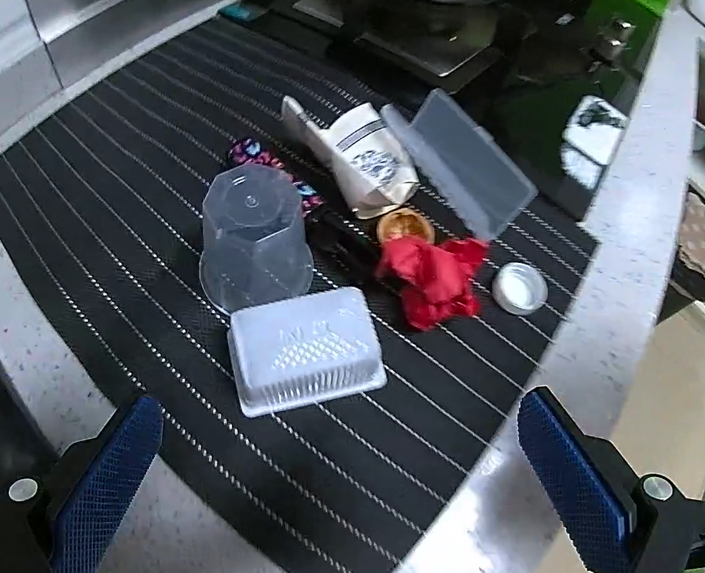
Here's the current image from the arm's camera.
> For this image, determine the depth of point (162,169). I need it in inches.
11.4
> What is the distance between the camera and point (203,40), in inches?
14.7
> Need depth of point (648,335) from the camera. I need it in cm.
27.2
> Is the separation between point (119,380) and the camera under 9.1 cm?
no
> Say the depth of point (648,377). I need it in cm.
110.4
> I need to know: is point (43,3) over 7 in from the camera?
yes
